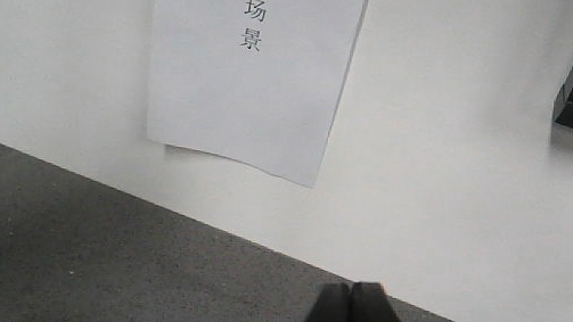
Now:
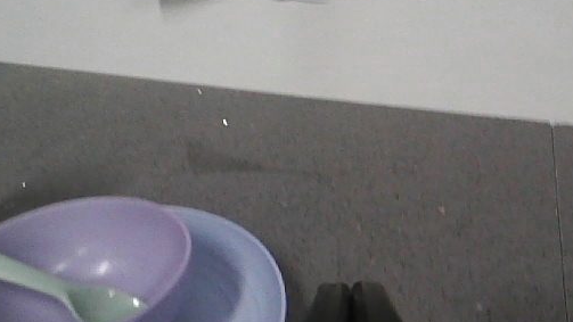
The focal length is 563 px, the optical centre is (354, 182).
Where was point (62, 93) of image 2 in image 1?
[58, 204]
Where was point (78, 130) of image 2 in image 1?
[68, 259]
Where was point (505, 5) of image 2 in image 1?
[458, 239]
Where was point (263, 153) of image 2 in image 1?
out of view
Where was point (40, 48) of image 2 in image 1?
[45, 145]
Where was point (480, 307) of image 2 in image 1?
out of view
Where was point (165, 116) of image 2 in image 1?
[149, 256]
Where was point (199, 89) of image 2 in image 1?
[184, 222]
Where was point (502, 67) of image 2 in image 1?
[447, 280]
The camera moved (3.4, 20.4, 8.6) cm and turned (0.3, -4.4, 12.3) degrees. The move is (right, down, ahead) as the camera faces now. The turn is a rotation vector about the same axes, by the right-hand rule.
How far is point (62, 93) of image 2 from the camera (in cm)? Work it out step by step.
Same point in image 1: (58, 204)
Lens distortion: small
With the camera's turn undone = (58, 204) rotated by (-0.3, 4.4, -12.3) degrees = (122, 262)
Parallax in y = 262 − 93 = 169 px
Pixels from centre = 262 − 182 = 80 px
Depth = (focal length × move down − pixels from centre × move ahead) ÷ parallax = (563 × 20.4 − 80 × 8.6) ÷ 169 = (11485.2 − 688) ÷ 169 = 10797.2 ÷ 169 = 63.9 cm
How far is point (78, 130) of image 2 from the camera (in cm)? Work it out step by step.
Same point in image 1: (68, 259)
Lens distortion: small
With the camera's turn undone = (68, 259) rotated by (-0.3, 4.4, -12.3) degrees = (142, 312)
Parallax in y = 312 − 130 = 182 px
Pixels from centre = 312 − 182 = 130 px
Depth = (focal length × move down − pixels from centre × move ahead) ÷ parallax = (563 × 20.4 − 130 × 8.6) ÷ 182 = (11485.2 − 1118) ÷ 182 = 10367.2 ÷ 182 = 57.0 cm
